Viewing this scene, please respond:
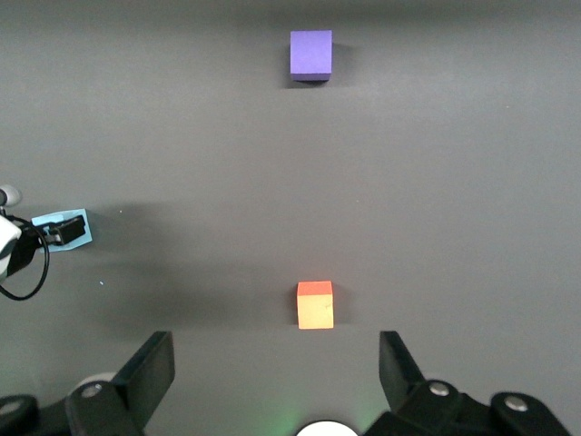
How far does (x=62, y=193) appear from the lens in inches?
25.42

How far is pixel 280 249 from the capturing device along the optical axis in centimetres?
64.7

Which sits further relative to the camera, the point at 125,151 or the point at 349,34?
the point at 125,151

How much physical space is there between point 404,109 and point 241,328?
0.499 meters

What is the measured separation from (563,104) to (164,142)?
2.216ft

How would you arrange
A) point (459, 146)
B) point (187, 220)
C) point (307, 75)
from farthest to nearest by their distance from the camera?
1. point (187, 220)
2. point (459, 146)
3. point (307, 75)

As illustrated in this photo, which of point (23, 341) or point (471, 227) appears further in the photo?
point (23, 341)

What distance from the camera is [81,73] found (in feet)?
1.971

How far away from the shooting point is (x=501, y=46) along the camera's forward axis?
1.842ft

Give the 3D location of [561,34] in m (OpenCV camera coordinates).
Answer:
(0.426, -0.293, 0.554)

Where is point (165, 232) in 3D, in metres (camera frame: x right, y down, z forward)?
(-0.236, 0.025, 0.651)

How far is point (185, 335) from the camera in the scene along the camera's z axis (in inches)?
27.27

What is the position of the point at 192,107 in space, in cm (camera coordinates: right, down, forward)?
(-17.2, -19.3, 60.3)

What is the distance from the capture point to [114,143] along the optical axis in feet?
2.043

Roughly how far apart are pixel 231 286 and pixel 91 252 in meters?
0.277

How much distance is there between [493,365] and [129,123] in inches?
32.11

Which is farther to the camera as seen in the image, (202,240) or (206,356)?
(206,356)

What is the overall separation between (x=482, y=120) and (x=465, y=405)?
0.596 m

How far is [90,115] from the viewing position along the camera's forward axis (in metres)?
0.615

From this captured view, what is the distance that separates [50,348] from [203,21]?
701mm

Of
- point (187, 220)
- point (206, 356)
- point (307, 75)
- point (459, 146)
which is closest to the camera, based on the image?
point (307, 75)

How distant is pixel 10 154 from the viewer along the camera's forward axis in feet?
2.087

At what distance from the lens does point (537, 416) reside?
91 millimetres
